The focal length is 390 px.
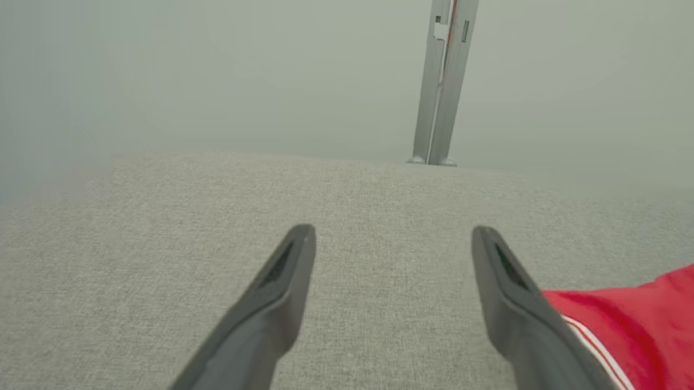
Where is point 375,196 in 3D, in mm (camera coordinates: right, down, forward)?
(29, 2, 383)

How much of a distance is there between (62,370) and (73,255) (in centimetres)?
11.0

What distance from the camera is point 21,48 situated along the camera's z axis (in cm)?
73.7

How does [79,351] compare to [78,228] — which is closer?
[79,351]

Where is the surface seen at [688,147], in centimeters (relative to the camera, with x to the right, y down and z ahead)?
(74.8, -10.7, 77.9)

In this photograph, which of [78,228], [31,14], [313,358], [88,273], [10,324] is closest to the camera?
[313,358]

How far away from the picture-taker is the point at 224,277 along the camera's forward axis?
27.9 cm

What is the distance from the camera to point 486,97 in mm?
754

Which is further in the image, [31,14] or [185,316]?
[31,14]

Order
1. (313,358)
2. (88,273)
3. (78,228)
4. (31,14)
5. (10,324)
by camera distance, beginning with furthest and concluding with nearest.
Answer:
1. (31,14)
2. (78,228)
3. (88,273)
4. (10,324)
5. (313,358)

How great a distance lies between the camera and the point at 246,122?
0.794 metres

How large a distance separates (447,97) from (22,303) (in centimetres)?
69.5

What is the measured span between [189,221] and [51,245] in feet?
0.333

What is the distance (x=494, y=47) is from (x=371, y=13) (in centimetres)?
23.3

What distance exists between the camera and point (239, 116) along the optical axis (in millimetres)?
788

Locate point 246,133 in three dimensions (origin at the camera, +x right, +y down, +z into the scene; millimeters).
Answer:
(-195, -123, 803)

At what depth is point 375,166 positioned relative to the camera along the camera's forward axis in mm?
461

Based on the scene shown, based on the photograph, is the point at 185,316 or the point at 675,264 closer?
the point at 185,316

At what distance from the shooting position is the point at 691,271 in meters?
0.230

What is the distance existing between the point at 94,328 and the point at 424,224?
24.9 cm

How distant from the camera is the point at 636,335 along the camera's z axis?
7.74 inches

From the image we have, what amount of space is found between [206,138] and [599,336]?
2.509 feet

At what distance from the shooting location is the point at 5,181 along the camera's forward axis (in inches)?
34.09
